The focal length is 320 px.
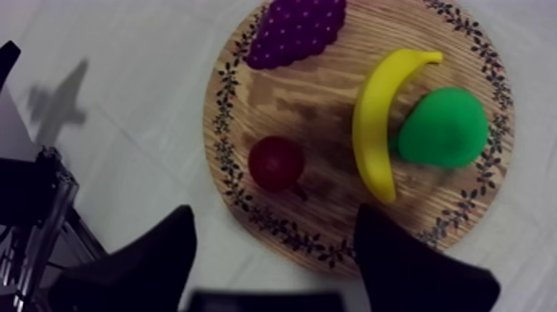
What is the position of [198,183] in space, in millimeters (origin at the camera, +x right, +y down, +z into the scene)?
(-93, 28, 327)

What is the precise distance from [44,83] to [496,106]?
642mm

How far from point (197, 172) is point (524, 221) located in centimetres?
33.3

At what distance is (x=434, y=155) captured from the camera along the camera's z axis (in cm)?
23.7

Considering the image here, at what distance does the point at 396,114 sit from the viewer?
0.925 ft

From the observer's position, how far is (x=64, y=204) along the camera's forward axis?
1.219ft

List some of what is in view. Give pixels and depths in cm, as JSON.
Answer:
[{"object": "banana", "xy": [378, 124], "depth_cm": 25.6}, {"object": "pear", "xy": [439, 129], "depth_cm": 22.4}]

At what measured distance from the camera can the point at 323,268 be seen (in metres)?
0.276

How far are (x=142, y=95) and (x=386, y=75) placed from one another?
0.281 m

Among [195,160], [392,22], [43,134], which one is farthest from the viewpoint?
[43,134]

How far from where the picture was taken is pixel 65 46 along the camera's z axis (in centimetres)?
42.4

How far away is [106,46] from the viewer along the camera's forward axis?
392 millimetres

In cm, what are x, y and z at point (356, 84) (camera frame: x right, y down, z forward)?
(6.5, -6.9, 29.5)

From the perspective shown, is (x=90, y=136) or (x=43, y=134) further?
(x=43, y=134)

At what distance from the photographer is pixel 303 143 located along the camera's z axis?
0.301 m

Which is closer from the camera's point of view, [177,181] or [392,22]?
[392,22]

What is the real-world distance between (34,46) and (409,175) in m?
0.672

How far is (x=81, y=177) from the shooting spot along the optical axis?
375 mm
